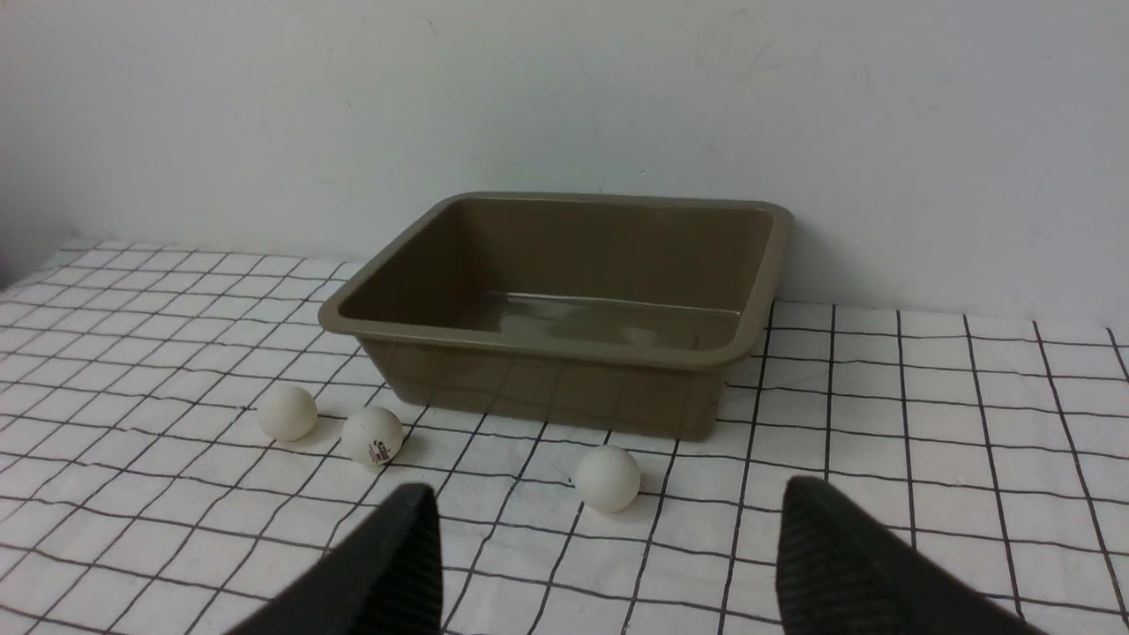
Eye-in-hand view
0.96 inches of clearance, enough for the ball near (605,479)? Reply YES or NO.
NO
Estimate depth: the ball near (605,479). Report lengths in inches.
About 18.5 inches from the camera.
